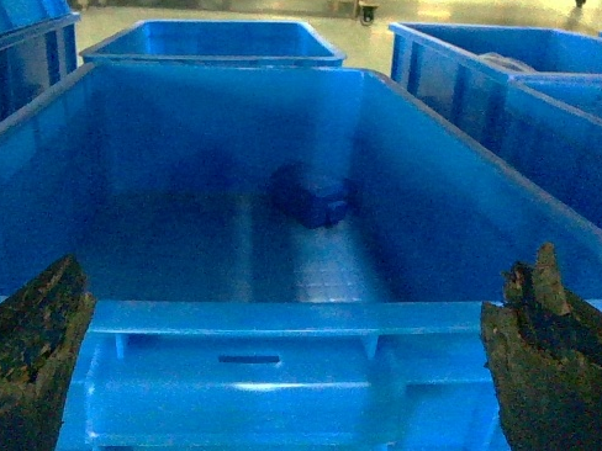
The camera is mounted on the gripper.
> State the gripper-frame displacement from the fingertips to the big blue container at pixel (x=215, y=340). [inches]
left 0.8, down 2.3, forward 1.3
